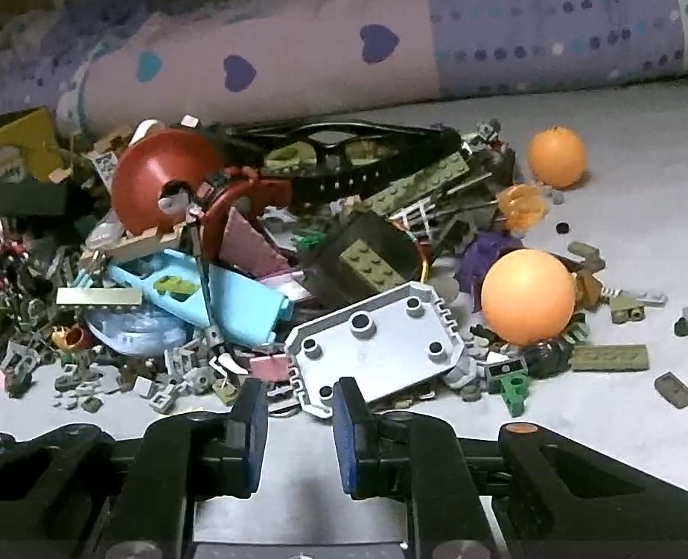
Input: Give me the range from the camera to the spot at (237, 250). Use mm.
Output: 277
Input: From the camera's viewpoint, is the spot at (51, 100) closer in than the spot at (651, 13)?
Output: No
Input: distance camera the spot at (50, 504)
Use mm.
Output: 61
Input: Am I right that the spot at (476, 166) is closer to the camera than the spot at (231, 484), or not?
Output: No
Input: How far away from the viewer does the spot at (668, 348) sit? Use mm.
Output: 207
